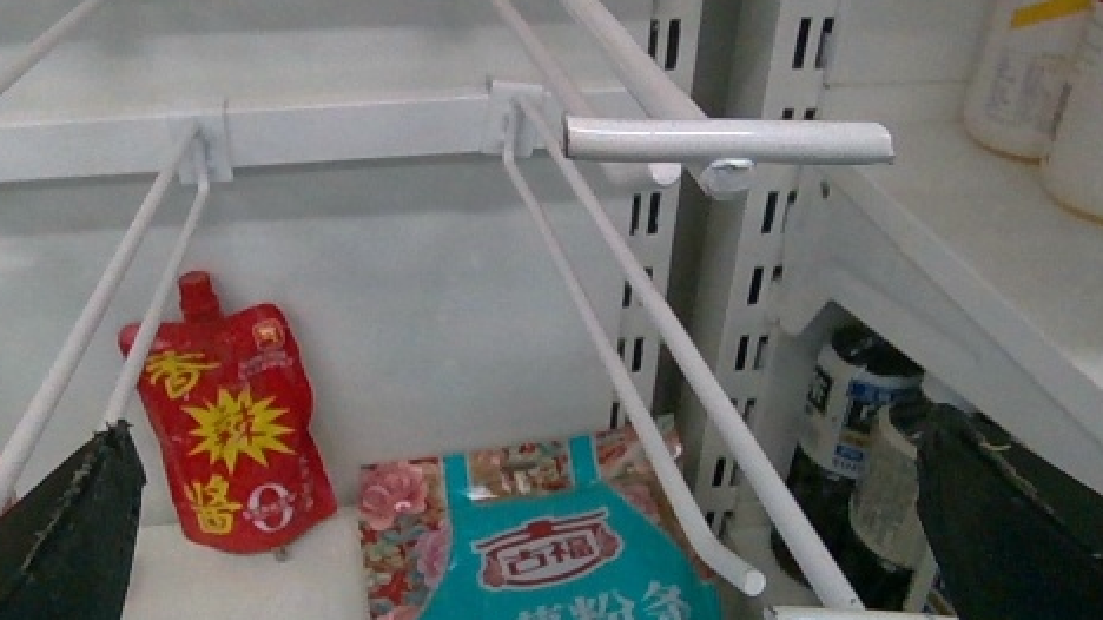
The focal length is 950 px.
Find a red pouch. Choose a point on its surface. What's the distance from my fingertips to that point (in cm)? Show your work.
Where the fingertips would meet: pixel (522, 474), depth ≈ 10.0 cm
Red pouch: pixel (225, 392), depth ≈ 52.7 cm
Ahead = object depth - fingertip depth = 52.7 - 10.0 = 42.7 cm
Right of the fingertips ≈ -12.8 cm
Down from the fingertips ≈ 5.1 cm
Total distance = √(ahead² + right² + down²) = √(42.7² + (-12.8)² + 5.1²) = 44.9 cm
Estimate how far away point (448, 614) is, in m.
0.49
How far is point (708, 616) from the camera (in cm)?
47.7
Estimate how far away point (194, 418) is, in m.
0.53
